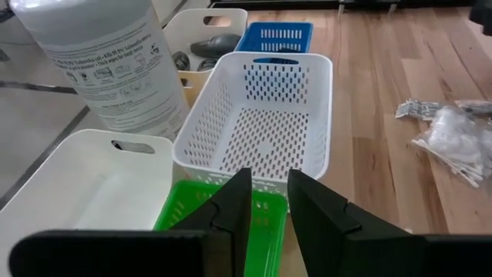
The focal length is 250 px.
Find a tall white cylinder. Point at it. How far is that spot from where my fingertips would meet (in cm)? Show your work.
Where the fingertips would meet: pixel (270, 184), depth ≈ 11.0 cm
Tall white cylinder: pixel (101, 62), depth ≈ 21.4 cm
Ahead = object depth − fingertip depth = 21.4 − 11.0 = 10.4 cm
Right of the fingertips ≈ -13.7 cm
Down from the fingertips ≈ -8.7 cm
Distance = √(ahead² + right² + down²) = √(10.4² + (-13.7)² + (-8.7)²) = 19.3 cm
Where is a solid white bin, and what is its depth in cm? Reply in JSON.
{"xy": [84, 181], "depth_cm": 30.8}
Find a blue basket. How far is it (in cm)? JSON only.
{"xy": [280, 35], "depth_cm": 47.0}
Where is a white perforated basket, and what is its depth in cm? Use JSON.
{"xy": [264, 122], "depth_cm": 37.3}
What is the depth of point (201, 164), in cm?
30.5
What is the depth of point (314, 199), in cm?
7.6
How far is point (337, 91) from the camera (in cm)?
40.4
